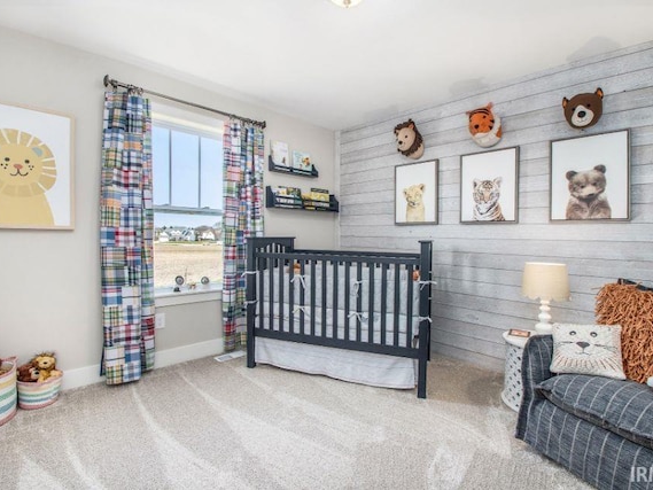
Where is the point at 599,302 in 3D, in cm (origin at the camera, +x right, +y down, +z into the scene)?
(149, 31, 194)

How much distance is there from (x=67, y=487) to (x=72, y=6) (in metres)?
2.33

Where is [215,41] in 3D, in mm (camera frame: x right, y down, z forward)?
(-704, -1282, 2211)

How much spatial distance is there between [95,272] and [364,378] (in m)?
1.99

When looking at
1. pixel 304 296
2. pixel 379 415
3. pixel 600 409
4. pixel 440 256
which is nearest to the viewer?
pixel 600 409

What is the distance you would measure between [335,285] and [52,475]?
1737mm

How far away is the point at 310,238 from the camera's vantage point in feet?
12.4

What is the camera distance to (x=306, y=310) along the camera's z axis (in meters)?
2.62

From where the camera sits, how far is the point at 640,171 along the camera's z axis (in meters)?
2.20

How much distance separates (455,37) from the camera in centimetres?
214

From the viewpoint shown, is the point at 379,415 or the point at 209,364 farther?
the point at 209,364

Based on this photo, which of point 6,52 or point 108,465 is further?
point 6,52

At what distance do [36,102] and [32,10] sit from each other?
50 centimetres

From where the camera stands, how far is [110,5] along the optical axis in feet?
6.09

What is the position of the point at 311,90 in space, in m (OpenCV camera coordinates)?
(-0.13, -1.29, 2.93)

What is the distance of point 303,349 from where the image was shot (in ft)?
8.55

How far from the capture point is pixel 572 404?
1534mm

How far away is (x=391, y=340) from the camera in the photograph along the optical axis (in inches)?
92.4

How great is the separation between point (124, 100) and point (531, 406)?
304 centimetres

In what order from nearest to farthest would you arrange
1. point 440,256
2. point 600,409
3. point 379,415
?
1. point 600,409
2. point 379,415
3. point 440,256

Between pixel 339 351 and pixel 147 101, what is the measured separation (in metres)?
2.26

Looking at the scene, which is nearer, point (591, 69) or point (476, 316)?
point (591, 69)

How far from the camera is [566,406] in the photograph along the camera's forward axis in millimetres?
1567
